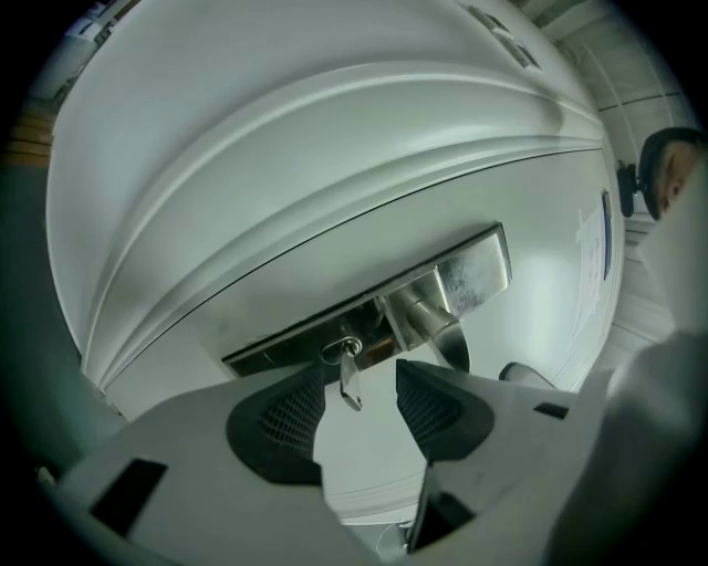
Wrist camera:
distance camera the lock
[centimetres] Digits only. Answer: 13.4
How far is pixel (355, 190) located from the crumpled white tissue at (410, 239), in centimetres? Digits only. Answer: no crumpled white tissue visible
What depth does the camera see pixel (410, 320) at, in centimetres? Digits only. Answer: 13.0
Quick one: depth of pixel (440, 280), in centimetres? Digits only. Answer: 13.4
